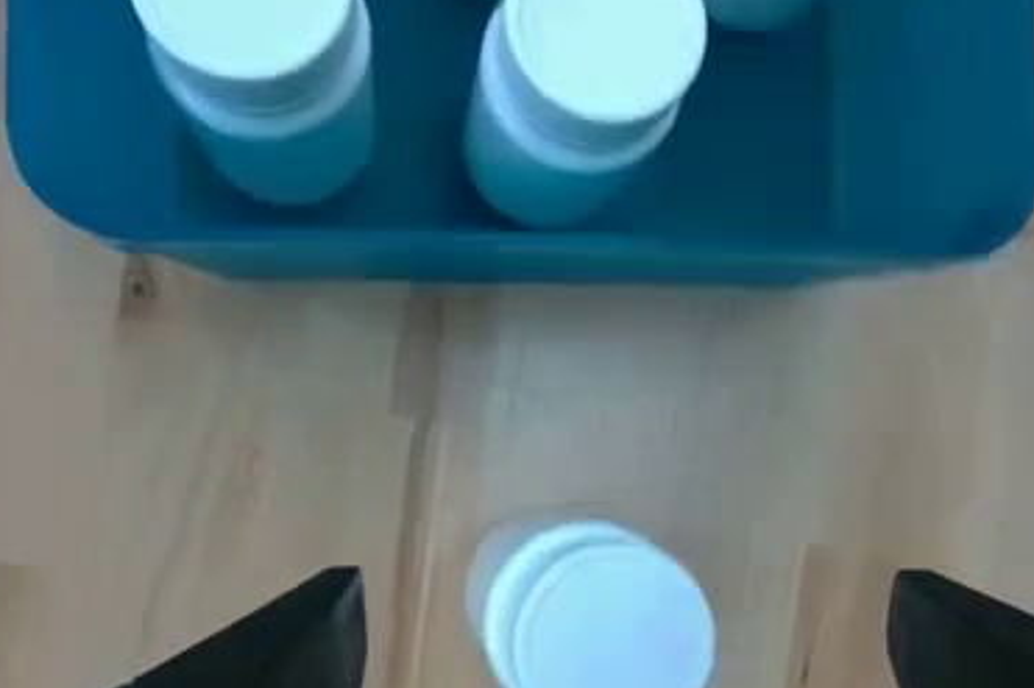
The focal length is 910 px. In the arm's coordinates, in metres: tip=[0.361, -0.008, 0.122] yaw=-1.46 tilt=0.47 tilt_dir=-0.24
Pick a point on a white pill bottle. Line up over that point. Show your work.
White pill bottle: at (249, 6)
Spot straight below the gripper: (556, 584)
Gap right in the picture ≈ -0.056 m
Gap up in the picture ≈ 0.103 m
Picture right, in the arm's axes = (cos(yaw), sin(yaw)) = (cos(-1.46), sin(-1.46)) = (0.111, -0.994)
Picture up, in the arm's axes = (-sin(yaw), cos(yaw)) = (0.994, 0.111)
Move = gap right * picture right + gap up * picture up = -0.056 * (0.111, -0.994) + 0.103 * (0.994, 0.111) = (0.096, 0.067) m
New position = tip + move = (0.361, -0.008) + (0.096, 0.067) = (0.457, 0.059) m
Distance to move = sqrt(0.096^2 + 0.067^2) = 0.117 m
Lined up already (within 0.02 m)? 0.117 >= 0.02, so no
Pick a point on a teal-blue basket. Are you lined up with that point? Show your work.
Teal-blue basket: at (843, 165)
Spot straight below the gripper: (556, 584)
Gap right in the picture ≈ 0.091 m
Gap up in the picture ≈ 0.110 m
Picture right, in the arm's axes = (cos(yaw), sin(yaw)) = (cos(-1.46), sin(-1.46)) = (0.111, -0.994)
Picture up, in the arm's axes = (-sin(yaw), cos(yaw)) = (0.994, 0.111)
Move = gap right * picture right + gap up * picture up = 0.091 * (0.111, -0.994) + 0.110 * (0.994, 0.111) = (0.119, -0.078) m
New position = tip + move = (0.361, -0.008) + (0.119, -0.078) = (0.480, -0.086) m
Distance to move = sqrt(0.119^2 + (-0.078)^2) = 0.142 m
Lined up (within 0.02 m)? 0.142 >= 0.02, so no
